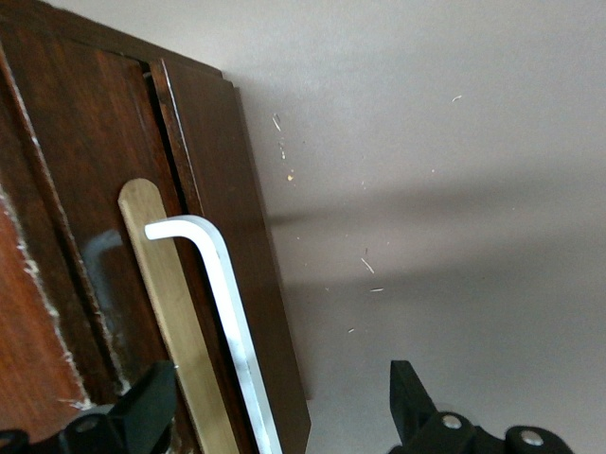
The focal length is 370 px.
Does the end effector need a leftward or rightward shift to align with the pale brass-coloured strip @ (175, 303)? left
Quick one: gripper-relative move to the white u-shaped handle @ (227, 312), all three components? 0.026 metres to the left, 0.024 metres up, 0.008 metres forward
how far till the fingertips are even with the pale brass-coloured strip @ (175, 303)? 0.018 metres
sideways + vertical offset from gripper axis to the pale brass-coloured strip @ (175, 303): 0.054 metres to the left, 0.025 metres up
